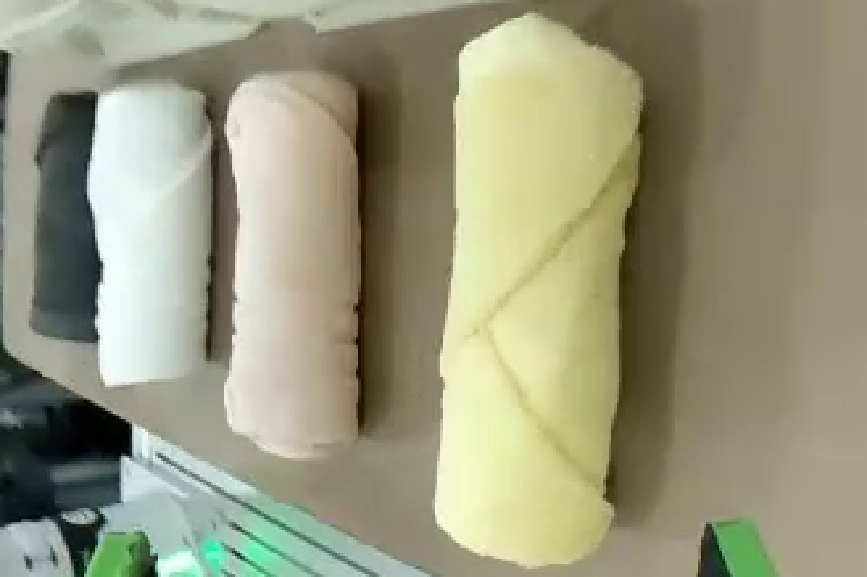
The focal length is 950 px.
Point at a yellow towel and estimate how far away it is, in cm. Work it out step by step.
Pixel: (544, 106)
Endpoints: (521, 562), (554, 25)
Size in the image = sqrt((554 - 521)**2 + (562 - 25)**2) = 538 px
Actual size ~ 22.0 cm
Distance from the camera = focal length * actual size / size in the image = 950 * 22.0 / 538 = 38.8 cm
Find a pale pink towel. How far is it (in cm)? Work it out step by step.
Pixel: (293, 385)
Endpoints: (291, 457), (295, 75)
Size in the image = sqrt((295 - 291)**2 + (457 - 75)**2) = 382 px
Actual size ~ 21.1 cm
Distance from the camera = focal length * actual size / size in the image = 950 * 21.1 / 382 = 52.5 cm
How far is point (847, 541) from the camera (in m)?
0.344
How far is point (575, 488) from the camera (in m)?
0.389
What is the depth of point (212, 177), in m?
0.659
